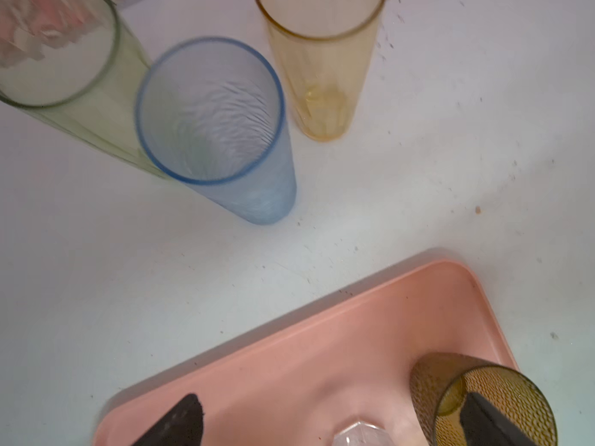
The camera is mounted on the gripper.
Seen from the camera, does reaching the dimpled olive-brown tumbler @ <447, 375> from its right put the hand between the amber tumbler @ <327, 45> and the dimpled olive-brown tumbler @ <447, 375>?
no
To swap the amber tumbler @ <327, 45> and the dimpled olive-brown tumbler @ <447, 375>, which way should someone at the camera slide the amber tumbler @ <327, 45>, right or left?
right
